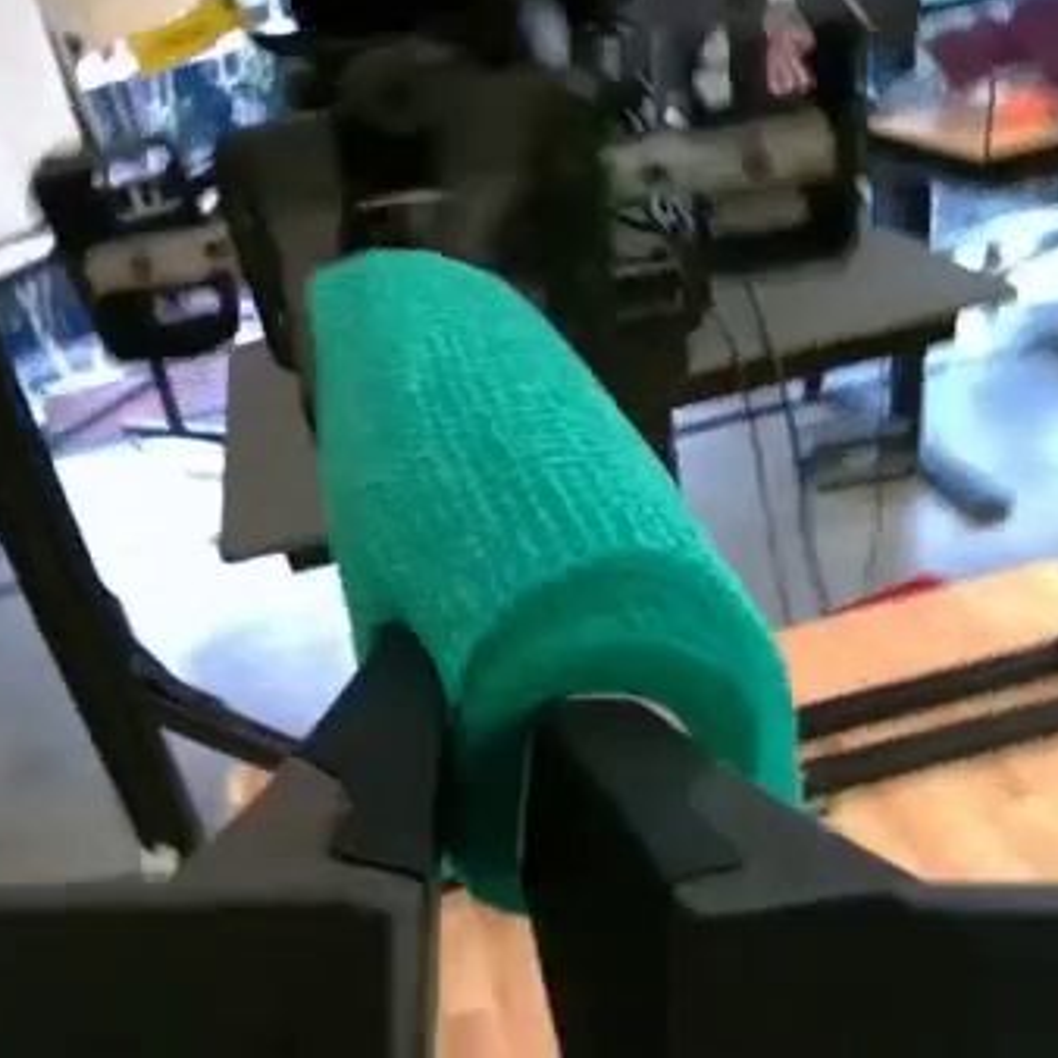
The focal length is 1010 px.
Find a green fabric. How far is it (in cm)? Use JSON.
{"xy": [524, 546], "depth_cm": 9.3}
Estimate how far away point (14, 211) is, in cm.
286.5
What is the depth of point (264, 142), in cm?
19.9
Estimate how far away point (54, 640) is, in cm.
58.5
